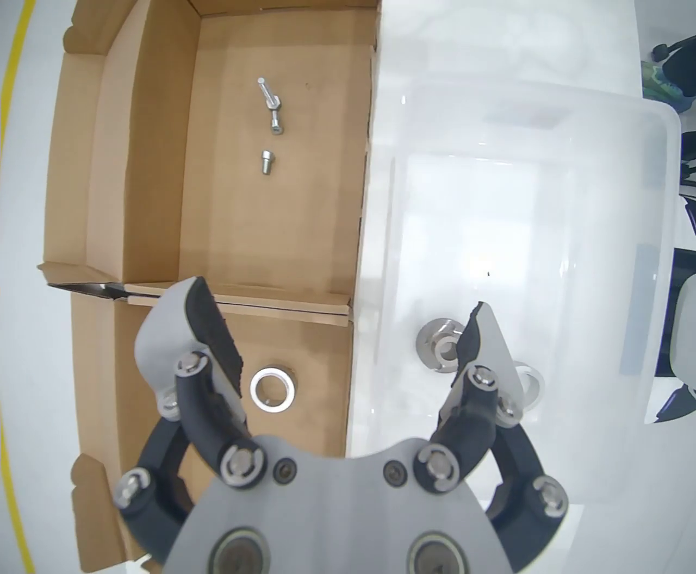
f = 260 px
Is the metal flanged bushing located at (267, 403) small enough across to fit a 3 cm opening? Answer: no
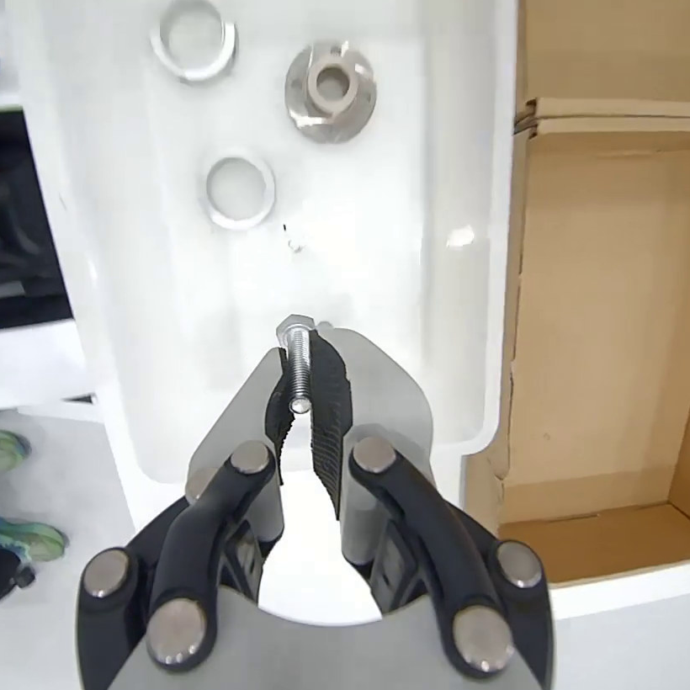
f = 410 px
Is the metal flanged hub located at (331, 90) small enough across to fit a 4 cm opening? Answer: no
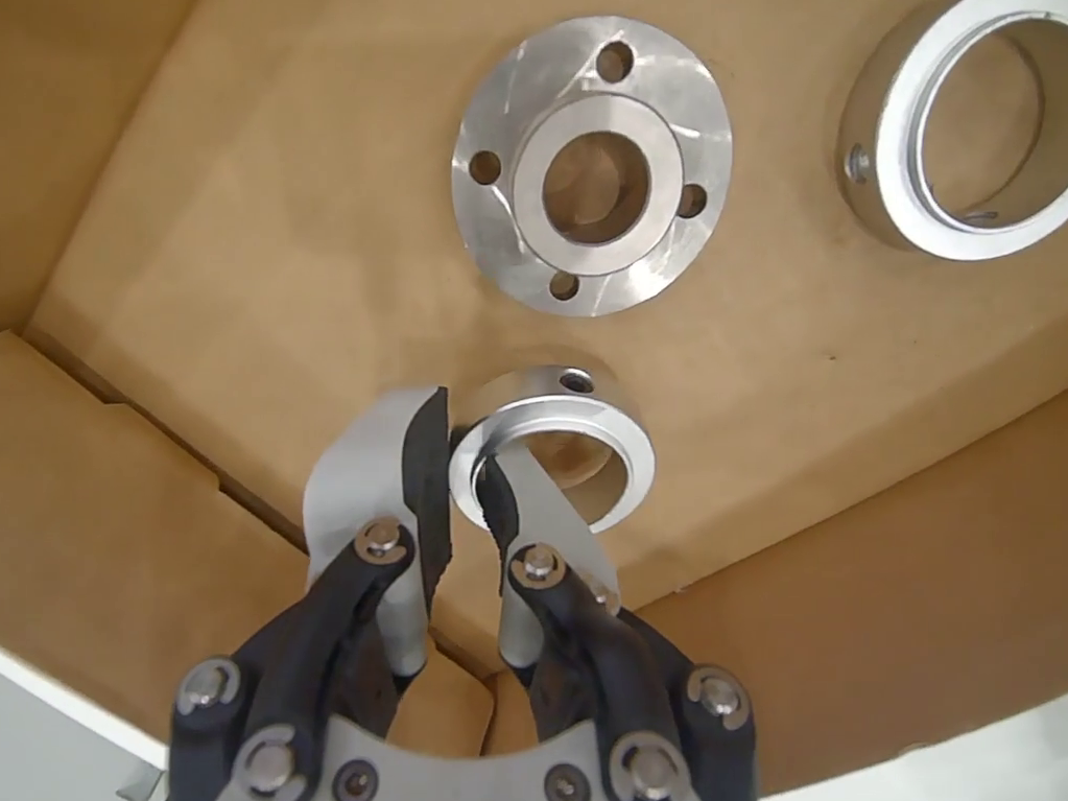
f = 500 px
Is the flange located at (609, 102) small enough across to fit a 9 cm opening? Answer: yes
